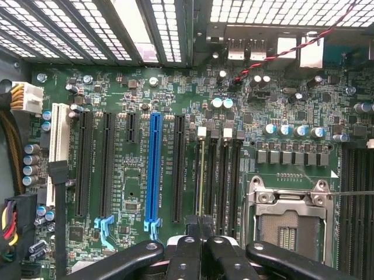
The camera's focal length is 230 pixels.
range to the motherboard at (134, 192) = 0.200 meters.
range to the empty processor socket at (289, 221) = 0.193 meters.
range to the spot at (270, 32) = 0.170 meters.
